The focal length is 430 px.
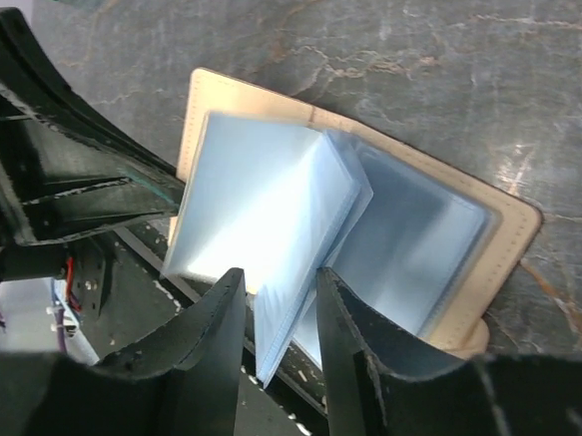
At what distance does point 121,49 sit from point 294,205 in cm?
26.4

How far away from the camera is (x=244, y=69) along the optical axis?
0.241 metres

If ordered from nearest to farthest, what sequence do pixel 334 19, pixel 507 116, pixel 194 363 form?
pixel 194 363 → pixel 507 116 → pixel 334 19

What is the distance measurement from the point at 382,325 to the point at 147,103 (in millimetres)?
283

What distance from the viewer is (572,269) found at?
0.431ft

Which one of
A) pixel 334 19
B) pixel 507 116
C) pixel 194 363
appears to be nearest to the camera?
pixel 194 363

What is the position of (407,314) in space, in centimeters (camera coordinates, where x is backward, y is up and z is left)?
(-16.7, -3.8, -4.5)

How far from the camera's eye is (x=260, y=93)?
192 mm

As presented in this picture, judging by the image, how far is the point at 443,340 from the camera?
0.524ft

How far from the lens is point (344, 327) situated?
9.1 centimetres

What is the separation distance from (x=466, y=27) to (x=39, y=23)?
532 mm

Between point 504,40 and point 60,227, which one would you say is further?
point 60,227

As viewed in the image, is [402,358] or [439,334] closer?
[402,358]

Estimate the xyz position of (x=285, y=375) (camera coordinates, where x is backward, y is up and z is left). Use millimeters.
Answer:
(-239, -88, 3)

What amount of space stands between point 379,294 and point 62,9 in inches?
18.39

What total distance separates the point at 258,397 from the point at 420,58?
187mm

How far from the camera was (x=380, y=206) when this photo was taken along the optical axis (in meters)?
0.165

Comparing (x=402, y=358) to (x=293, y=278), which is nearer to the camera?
(x=402, y=358)

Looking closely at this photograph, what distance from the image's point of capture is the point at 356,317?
0.316 feet

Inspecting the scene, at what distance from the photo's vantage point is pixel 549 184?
136 mm

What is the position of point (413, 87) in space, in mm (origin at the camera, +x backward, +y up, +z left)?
(-168, 51, -48)

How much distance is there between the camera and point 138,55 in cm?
33.2

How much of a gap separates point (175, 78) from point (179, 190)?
4.56 inches
